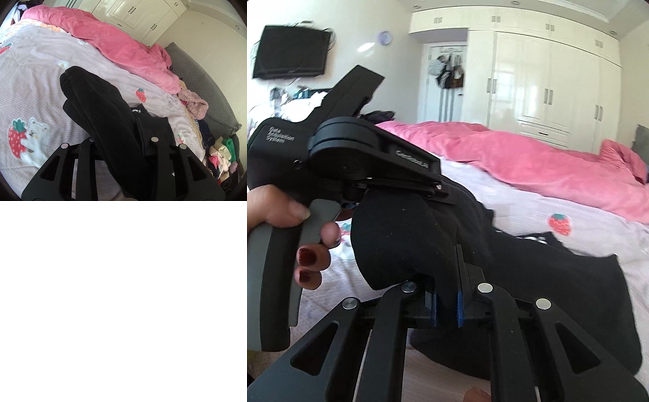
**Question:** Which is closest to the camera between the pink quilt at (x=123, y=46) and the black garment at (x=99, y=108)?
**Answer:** black garment

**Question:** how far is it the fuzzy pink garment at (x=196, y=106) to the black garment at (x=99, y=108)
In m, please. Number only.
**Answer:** 1.171

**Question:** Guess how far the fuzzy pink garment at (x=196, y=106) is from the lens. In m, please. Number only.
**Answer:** 0.866

